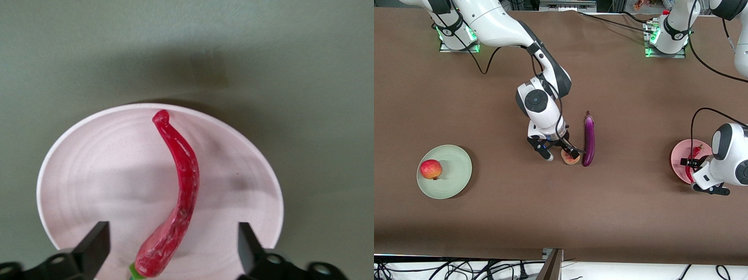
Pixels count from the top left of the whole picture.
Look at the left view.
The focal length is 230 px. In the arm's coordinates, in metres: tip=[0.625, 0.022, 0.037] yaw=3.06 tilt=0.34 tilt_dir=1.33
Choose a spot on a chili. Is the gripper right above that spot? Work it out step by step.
Chili: pixel (187, 199)
Where the gripper would land: (176, 215)
Offset right in the picture: about 0.008 m
Offset up in the picture: about 0.014 m
Picture right, in the arm's axes = (cos(yaw), sin(yaw)) = (cos(3.06), sin(3.06)) = (-0.997, 0.082)
Picture up, in the arm's axes = (-sin(yaw), cos(yaw)) = (-0.082, -0.997)
Move = offset right * picture right + offset up * picture up = 0.008 * (-0.997, 0.082) + 0.014 * (-0.082, -0.997) = (-0.009, -0.013) m
Goal = tip + move = (0.625, 0.022) + (-0.009, -0.013) = (0.616, 0.009) m
Distance to move = sqrt((-0.009)^2 + (-0.013)^2) = 0.016 m
Lined up (within 0.02 m)? 0.016 < 0.02, so yes
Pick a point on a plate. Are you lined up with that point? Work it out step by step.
Plate: pixel (88, 175)
Where the gripper would land: (176, 215)
Offset right in the picture: about -0.076 m
Offset up in the picture: about 0.021 m
Picture right, in the arm's axes = (cos(yaw), sin(yaw)) = (cos(3.06), sin(3.06)) = (-0.997, 0.082)
Picture up, in the arm's axes = (-sin(yaw), cos(yaw)) = (-0.082, -0.997)
Move = offset right * picture right + offset up * picture up = -0.076 * (-0.997, 0.082) + 0.021 * (-0.082, -0.997) = (0.074, -0.027) m
Goal = tip + move = (0.625, 0.022) + (0.074, -0.027) = (0.699, -0.005) m
Distance to move = sqrt(0.074^2 + (-0.027)^2) = 0.079 m
Lined up (within 0.02 m)? 0.079 >= 0.02, so no
